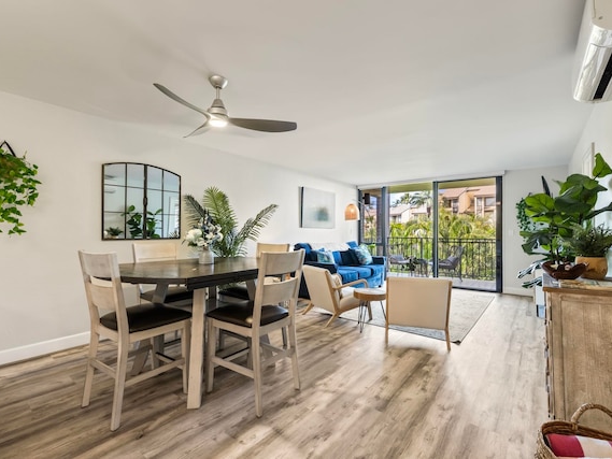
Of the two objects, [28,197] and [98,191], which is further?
[98,191]

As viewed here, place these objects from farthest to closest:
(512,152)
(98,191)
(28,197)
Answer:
(512,152)
(98,191)
(28,197)

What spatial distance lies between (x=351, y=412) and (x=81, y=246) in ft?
9.73

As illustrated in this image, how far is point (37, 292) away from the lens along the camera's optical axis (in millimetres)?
2677

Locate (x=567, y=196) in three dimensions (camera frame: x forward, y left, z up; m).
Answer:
(2.04, -1.76, 0.23)

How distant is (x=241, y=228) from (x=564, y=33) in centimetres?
395

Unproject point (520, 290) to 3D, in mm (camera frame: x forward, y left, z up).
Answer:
(5539, -3933, -1126)

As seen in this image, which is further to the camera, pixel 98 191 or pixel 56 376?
pixel 98 191

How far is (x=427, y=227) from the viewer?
6.76m

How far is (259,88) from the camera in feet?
8.10

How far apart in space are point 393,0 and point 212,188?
10.6ft

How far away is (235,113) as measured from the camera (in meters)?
2.95

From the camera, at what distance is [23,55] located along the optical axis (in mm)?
1998

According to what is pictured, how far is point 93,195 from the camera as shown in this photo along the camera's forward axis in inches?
119

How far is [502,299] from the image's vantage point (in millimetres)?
5231

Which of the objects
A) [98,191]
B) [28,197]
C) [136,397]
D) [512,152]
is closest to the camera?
[136,397]

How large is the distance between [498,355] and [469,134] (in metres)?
2.50

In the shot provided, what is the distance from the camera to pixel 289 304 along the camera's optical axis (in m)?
2.15

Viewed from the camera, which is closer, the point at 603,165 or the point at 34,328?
the point at 603,165

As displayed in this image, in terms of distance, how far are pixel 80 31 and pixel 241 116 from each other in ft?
4.78

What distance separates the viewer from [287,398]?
2.05 metres

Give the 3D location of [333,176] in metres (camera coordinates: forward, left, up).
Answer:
(6.40, -0.60, 1.14)

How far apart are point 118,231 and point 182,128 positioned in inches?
53.9
